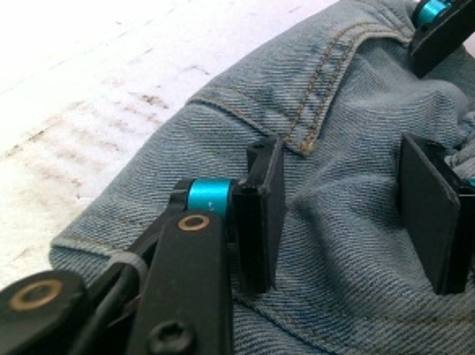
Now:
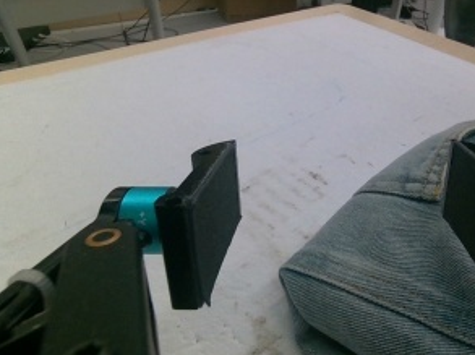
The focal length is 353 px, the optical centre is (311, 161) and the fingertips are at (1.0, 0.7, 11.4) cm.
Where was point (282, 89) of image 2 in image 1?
out of view
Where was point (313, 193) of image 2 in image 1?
[147, 123]
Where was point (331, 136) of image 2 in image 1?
[177, 45]
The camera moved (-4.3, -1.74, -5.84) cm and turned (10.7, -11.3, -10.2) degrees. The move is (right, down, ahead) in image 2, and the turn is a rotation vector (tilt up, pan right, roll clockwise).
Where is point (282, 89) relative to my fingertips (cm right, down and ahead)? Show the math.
Match in image 1: out of view, so can't triangulate
Depth: about 34.6 cm
Right of the camera = (x - centre x) * depth / focal length = (282 - 311) * 34.6 / 353 = -2.8 cm
Down from the camera = (y - centre y) * depth / focal length = (89 - 161) * 34.6 / 353 = -7.1 cm
Offset = (right, down, depth) - fingertips = (-2.8, -7.1, 34.6) - (1.0, 0.7, 11.4) = (-3.8, -7.8, 23.2) cm
Between the fingers? no
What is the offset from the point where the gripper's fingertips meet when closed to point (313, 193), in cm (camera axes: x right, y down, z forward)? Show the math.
Match in image 1: (147, 123)
Lens distortion: small
Without the rotation = (147, 123) rotated by (-10.7, 11.3, 10.2) degrees = (229, 169)
Disparity in x = 229 - 313 = -84 px
Pixels from centre = 229 - 311 = -82 px
Depth = (focal length * move right - pixels from centre * move ahead) / disparity = (353 * (-4.3) - (-82) * (-5.84)) / (-84) = (-1517.9 - 478.88) / (-84) = -1996.78 / (-84) = 23.8 cm
Right of the camera = (x - centre x) * depth / focal length = (313 - 311) * 23.8 / 353 = 0.1 cm
Down from the camera = (y - centre y) * depth / focal length = (193 - 161) * 23.8 / 353 = 2.2 cm
Offset = (right, down, depth) - fingertips = (0.1, 2.2, 23.8) - (1.0, 0.7, 11.4) = (-0.9, 1.5, 12.4) cm
Between the fingers? no
